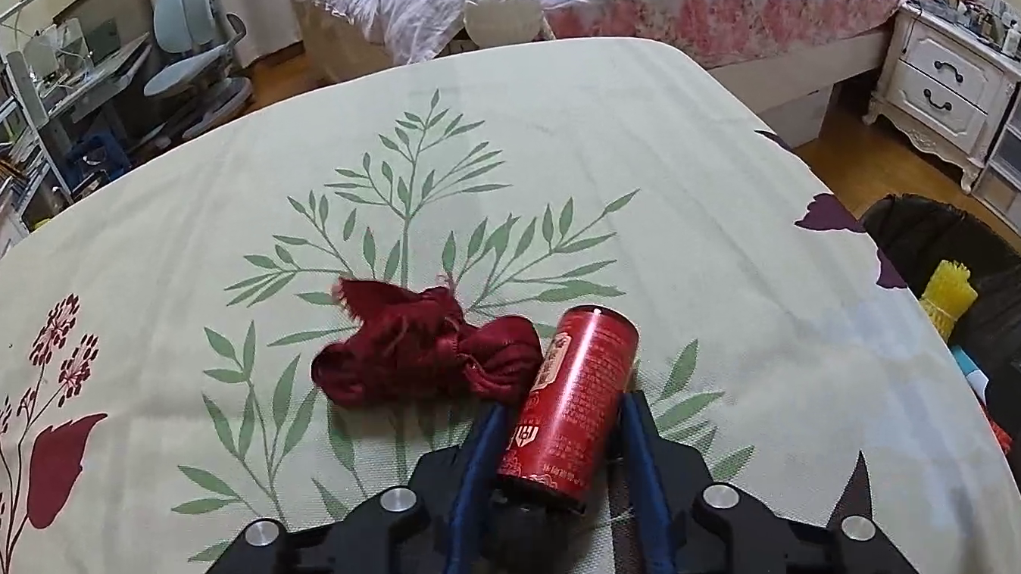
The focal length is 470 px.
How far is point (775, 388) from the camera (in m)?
0.13
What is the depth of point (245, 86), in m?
1.71
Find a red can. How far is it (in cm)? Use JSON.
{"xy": [566, 421], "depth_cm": 10.5}
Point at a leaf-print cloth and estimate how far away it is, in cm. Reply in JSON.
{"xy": [537, 178], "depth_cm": 19.8}
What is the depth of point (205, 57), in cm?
143.1
